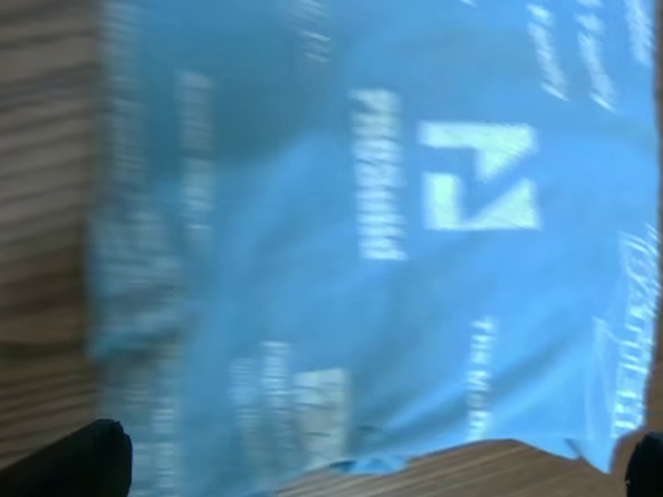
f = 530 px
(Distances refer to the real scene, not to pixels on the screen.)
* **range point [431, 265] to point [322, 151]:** 0.06 metres
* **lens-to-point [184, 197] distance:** 0.20 metres
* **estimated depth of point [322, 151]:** 0.20 metres
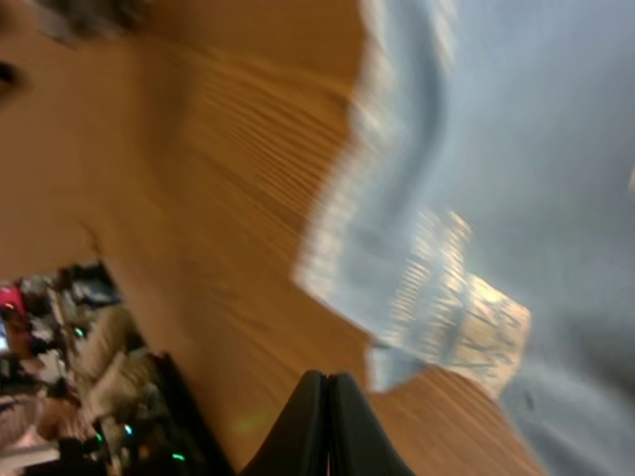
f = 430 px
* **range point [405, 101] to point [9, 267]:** 0.90 metres
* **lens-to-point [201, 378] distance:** 0.43 metres
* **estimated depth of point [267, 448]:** 0.06 metres
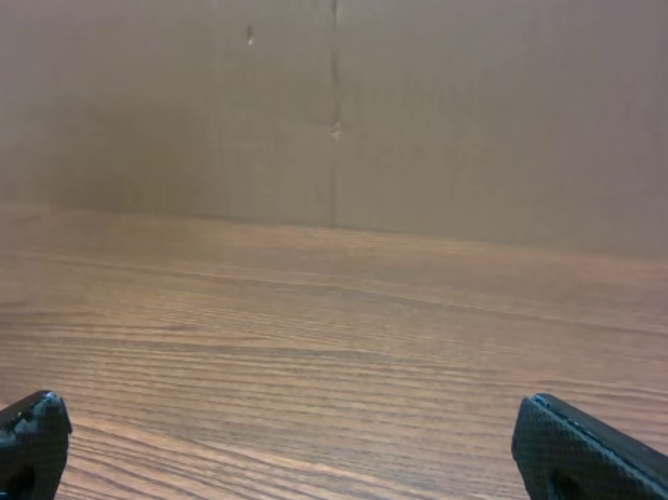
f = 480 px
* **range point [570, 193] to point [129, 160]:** 0.56 metres
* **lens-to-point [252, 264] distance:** 0.55 metres
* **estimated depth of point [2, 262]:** 0.53 metres
